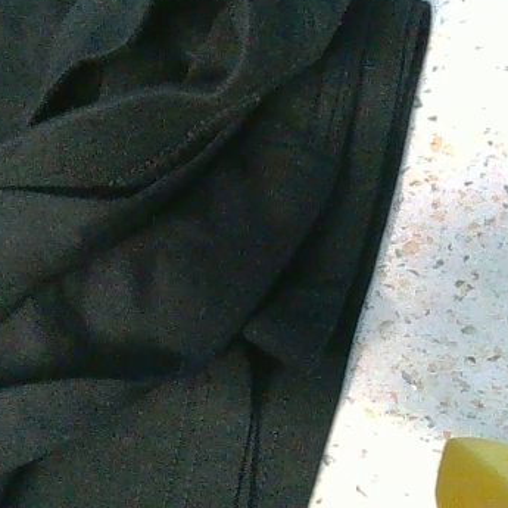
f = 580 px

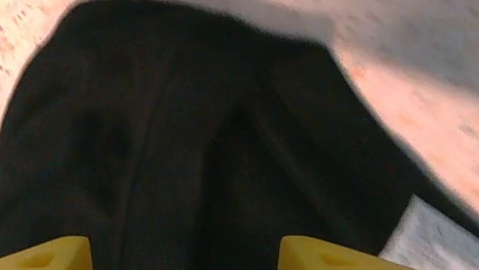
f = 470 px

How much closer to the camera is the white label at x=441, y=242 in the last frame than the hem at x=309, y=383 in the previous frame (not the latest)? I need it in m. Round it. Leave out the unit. 0.03
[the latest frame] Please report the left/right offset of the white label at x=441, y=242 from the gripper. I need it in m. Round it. right: 0.07
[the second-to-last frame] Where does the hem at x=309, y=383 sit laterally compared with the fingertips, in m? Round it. right: 0.03
